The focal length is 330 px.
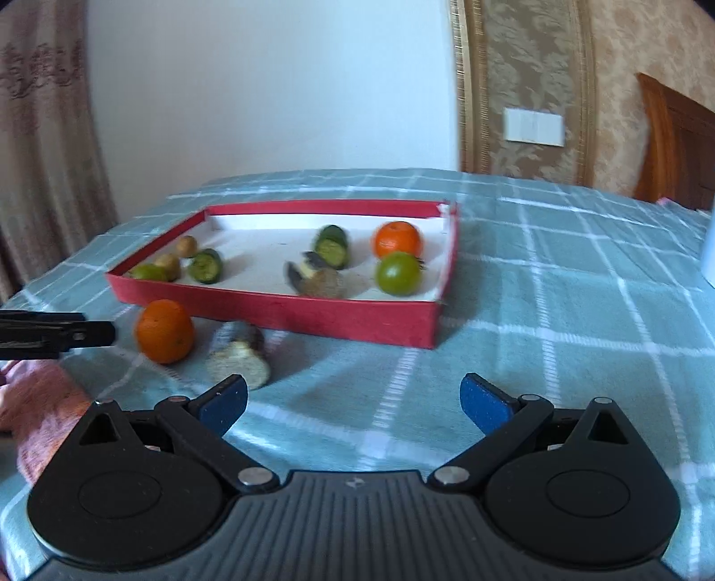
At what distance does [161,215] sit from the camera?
557mm

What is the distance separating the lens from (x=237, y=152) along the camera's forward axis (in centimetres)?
89.4

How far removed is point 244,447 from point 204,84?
103.4cm

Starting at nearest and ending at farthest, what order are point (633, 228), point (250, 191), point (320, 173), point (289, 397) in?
point (289, 397) → point (633, 228) → point (250, 191) → point (320, 173)

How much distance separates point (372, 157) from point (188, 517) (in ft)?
3.061

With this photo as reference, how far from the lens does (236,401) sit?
0.109 metres

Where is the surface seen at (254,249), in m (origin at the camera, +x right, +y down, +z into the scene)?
(-0.107, -0.052, 0.344)

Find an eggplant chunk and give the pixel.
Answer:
[239,358]

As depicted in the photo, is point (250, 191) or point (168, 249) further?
point (250, 191)

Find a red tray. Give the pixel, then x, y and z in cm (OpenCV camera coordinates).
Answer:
(313, 315), at (-2.5, 1.1, 20.4)

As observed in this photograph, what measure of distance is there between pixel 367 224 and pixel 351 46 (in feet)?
2.246

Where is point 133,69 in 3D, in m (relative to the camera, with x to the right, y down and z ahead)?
(-0.742, -0.766, 0.735)

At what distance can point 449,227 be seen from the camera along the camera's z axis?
12.32 inches

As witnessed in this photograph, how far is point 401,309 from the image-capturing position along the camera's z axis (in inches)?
7.25

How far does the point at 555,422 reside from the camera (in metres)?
0.076

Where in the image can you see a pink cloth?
[40, 411]

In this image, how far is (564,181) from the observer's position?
0.758m

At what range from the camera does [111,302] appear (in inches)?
11.31

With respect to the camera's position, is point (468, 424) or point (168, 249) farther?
point (168, 249)
